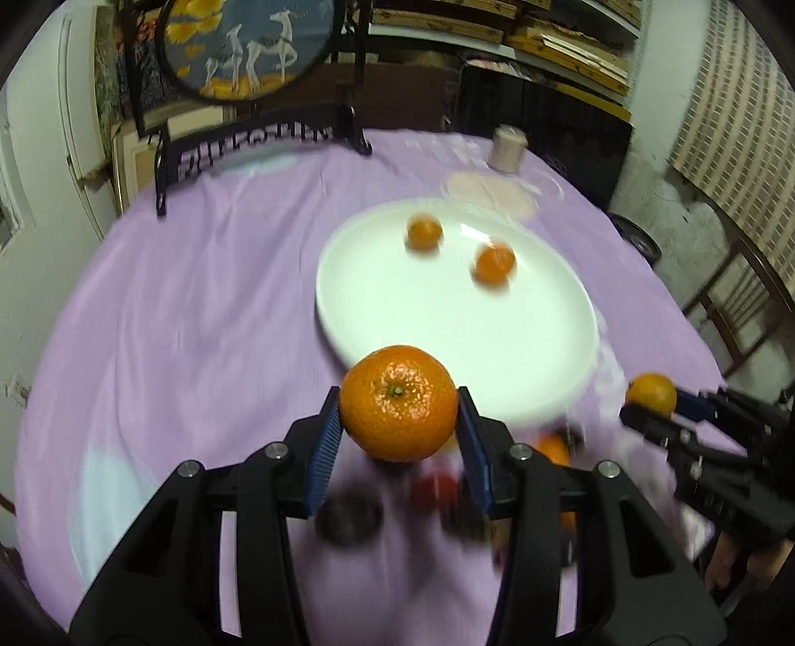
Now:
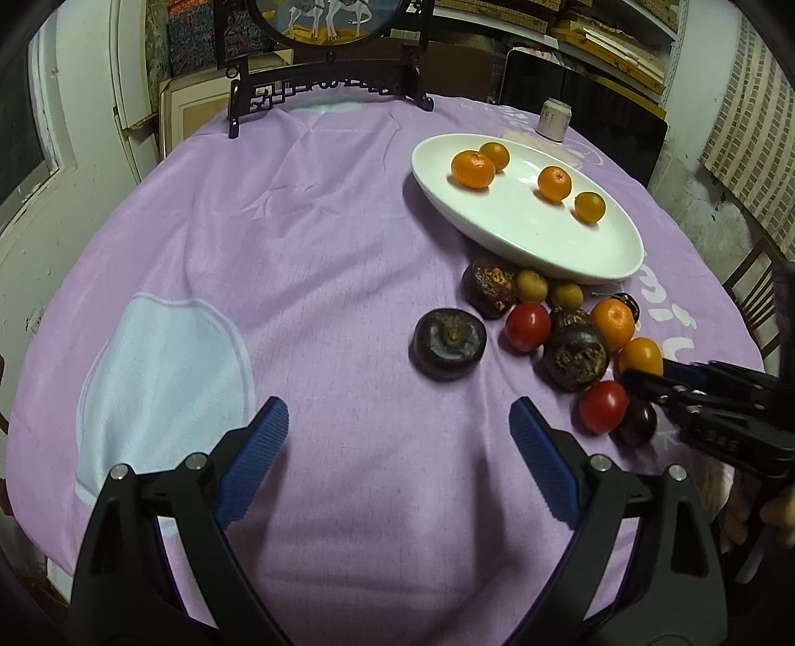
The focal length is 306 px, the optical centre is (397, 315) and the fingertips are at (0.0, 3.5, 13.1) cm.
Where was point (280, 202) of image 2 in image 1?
[192, 332]
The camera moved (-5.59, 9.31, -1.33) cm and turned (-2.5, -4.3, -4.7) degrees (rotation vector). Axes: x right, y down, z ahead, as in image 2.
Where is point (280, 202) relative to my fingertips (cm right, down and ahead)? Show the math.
In image 1: (192, 332)
Lens distortion: too large to triangulate
Depth by eye ≈ 24.9 cm
Right of the camera ≈ -10.5 cm
Down from the camera ≈ -10.1 cm
Offset = (right, down, depth) - fingertips = (-10.5, -10.1, 24.9) - (0.0, 3.5, 13.1) = (-10.5, -13.6, 11.8) cm
Is that point where the fingertips would close? no
